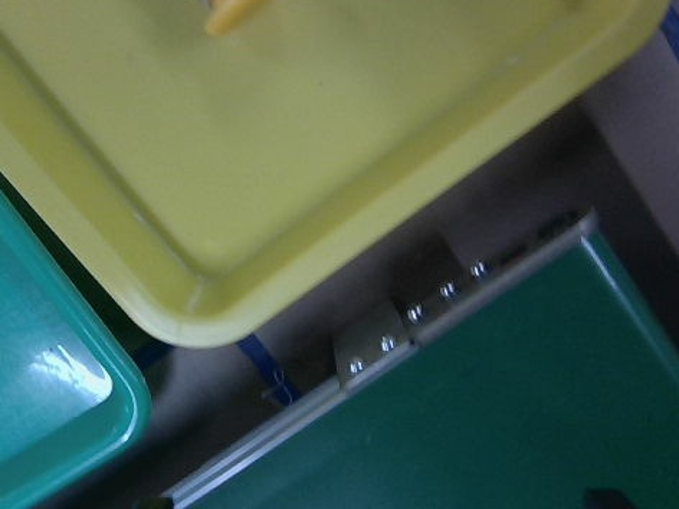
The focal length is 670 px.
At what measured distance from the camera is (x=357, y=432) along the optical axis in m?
0.25

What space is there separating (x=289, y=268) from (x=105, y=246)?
0.249 feet

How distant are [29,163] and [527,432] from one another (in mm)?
220

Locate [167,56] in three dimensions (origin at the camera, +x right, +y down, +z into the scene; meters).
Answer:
(-0.073, -0.084, 0.283)

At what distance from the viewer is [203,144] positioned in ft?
0.96

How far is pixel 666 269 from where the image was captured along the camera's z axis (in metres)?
0.32

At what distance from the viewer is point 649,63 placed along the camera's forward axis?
0.29 m

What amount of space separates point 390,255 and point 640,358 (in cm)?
11.3

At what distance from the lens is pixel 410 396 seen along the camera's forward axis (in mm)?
251

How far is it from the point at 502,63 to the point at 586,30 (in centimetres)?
3.5

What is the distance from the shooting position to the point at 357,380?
25.2 cm

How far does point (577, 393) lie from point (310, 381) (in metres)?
0.12

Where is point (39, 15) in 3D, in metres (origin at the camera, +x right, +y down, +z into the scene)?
(-0.125, -0.100, 0.277)

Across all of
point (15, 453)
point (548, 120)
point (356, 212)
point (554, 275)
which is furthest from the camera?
point (15, 453)

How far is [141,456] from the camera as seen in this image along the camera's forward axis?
0.33 meters

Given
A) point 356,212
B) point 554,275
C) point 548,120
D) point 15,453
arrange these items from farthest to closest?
point 15,453
point 548,120
point 356,212
point 554,275

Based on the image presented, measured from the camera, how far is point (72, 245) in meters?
0.27

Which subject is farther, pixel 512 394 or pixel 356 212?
pixel 356 212

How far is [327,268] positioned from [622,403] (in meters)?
0.12

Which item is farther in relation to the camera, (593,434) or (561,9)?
(561,9)

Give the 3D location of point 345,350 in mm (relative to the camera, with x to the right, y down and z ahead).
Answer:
(3, 41, 287)

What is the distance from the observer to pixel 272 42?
0.933 feet

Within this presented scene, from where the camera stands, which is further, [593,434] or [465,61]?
[465,61]
